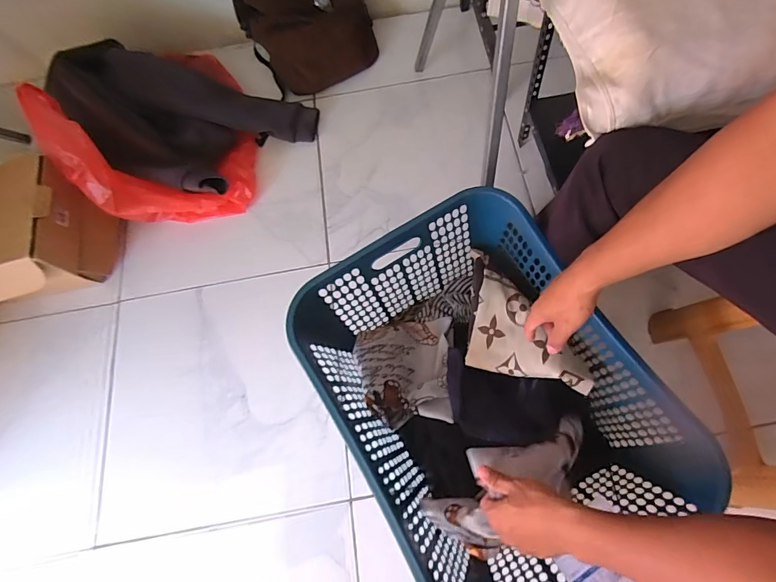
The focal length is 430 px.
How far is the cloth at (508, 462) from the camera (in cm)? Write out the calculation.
Opposite edges: (442, 532), (580, 421)
Actual span ~ 26.2 cm
Apparent span = sqrt((580 - 442)**2 + (532 - 421)**2) = 177 px
Distance from the camera = focal length * actual span / apparent span = 430 * 26.2 / 177 = 63.6 cm
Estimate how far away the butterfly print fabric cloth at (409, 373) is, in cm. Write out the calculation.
Opposite edges: (395, 319), (395, 429)
Actual span ~ 20.7 cm
Apparent span = 429 - 319 = 110 px
Distance from the camera = focal length * actual span / apparent span = 430 * 20.7 / 110 = 80.9 cm
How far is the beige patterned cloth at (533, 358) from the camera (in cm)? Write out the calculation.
Opposite edges: (466, 349), (593, 380)
Actual span ~ 22.0 cm
Apparent span = sqrt((593 - 466)**2 + (380 - 349)**2) = 131 px
Distance from the camera = focal length * actual span / apparent span = 430 * 22.0 / 131 = 72.2 cm
